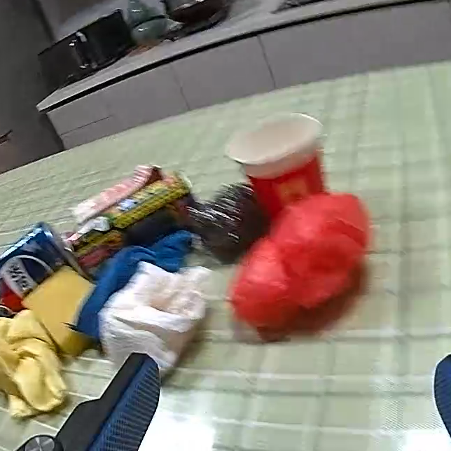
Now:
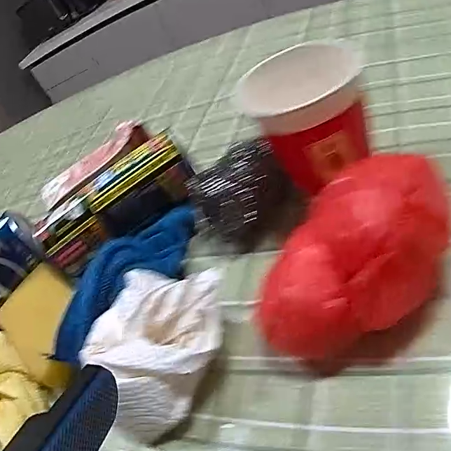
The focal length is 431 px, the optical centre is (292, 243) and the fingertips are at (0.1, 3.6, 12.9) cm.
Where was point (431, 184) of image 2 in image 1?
[354, 212]
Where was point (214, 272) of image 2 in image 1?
[203, 268]
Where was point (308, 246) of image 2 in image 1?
[266, 251]
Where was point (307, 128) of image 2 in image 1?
[278, 175]
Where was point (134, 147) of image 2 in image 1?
[152, 183]
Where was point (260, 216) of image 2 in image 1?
[240, 238]
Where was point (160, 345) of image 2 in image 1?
[160, 311]
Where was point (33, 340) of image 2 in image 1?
[57, 316]
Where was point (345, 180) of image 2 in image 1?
[297, 209]
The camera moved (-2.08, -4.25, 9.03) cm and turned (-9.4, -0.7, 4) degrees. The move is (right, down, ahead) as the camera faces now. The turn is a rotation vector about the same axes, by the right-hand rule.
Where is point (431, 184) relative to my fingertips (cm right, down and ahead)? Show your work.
In image 1: (354, 212)
Lens distortion: too large to triangulate
Depth ~ 18.1 cm
Right of the camera ~ 6.1 cm
Down from the camera ~ -2.6 cm
Offset = (right, down, depth) - fingertips = (6.1, -2.6, 18.1) - (0.1, 3.6, 12.9) = (6.0, -6.2, 5.2) cm
Between the fingers? no
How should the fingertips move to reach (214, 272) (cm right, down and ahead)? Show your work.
In image 1: (203, 268)
Lens distortion: small
With the camera's turn undone = (203, 268) rotated by (9.4, 0.7, -4) degrees = (208, 203)
Parallax in y = 203 - 272 = -69 px
Pixels from centre = 203 - 243 = -40 px
Depth = (focal length * move down - pixels from centre * move ahead) / parallax = (431 * (-4.25) - (-40) * 9.03) / (-69) = (-1831.75 - (-361.2)) / (-69) = -1470.55 / (-69) = 21.3 cm
Right of the camera = (x - centre x) * depth / focal length = (214 - 292) * 21.3 / 431 = -3.9 cm
Down from the camera = (y - centre y) * depth / focal length = (272 - 243) * 21.3 / 431 = 1.4 cm
Offset = (right, down, depth) - fingertips = (-3.9, 1.4, 21.3) - (0.1, 3.6, 12.9) = (-4.0, -2.2, 8.4) cm
Between the fingers? no
